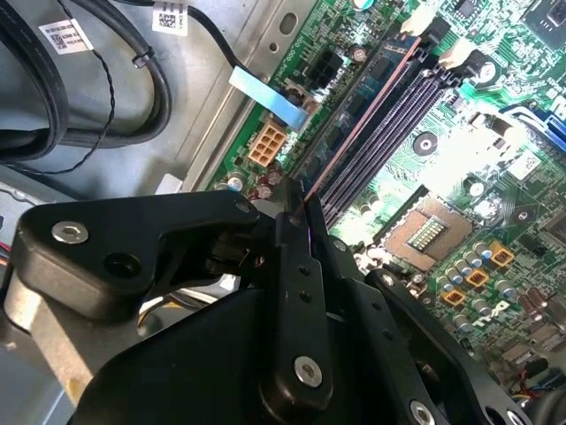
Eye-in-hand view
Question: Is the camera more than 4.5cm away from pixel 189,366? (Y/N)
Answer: Y.

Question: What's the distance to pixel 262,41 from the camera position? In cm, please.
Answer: 15.9cm.

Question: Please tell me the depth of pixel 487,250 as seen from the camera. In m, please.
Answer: 0.198m.

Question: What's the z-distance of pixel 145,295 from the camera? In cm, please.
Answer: 6.8cm.

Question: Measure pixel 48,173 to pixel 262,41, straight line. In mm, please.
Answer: 134mm.

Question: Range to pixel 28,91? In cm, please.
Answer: 16.9cm.

